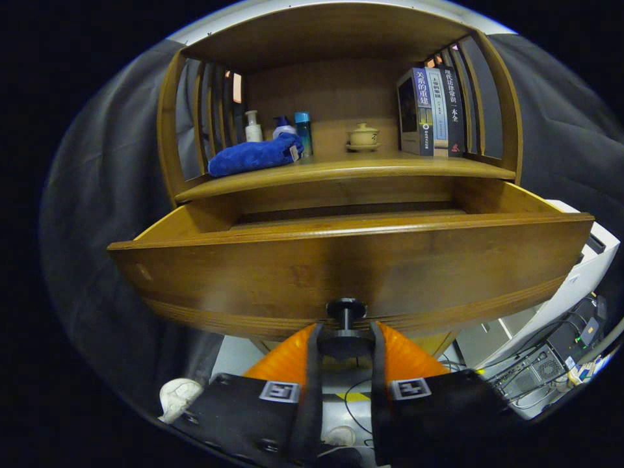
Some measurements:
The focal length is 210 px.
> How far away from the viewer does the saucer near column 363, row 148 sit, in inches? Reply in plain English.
The distance between the camera and the saucer near column 363, row 148 comes out to 18.3 inches.
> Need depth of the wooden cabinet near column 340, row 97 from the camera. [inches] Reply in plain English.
Judging by eye, the wooden cabinet near column 340, row 97 is 18.9 inches from the camera.
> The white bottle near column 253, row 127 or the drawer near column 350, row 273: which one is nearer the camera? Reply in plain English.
Looking at the white bottle near column 253, row 127 and the drawer near column 350, row 273, what sits nearer the lens is the drawer.
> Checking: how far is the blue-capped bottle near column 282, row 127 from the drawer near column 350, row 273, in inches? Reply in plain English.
distance from the blue-capped bottle near column 282, row 127 to the drawer near column 350, row 273 is roughly 20.6 inches
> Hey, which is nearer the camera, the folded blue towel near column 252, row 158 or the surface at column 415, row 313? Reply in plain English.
Comparing the folded blue towel near column 252, row 158 and the surface at column 415, row 313, the smaller distance from the camera belongs to the surface at column 415, row 313.
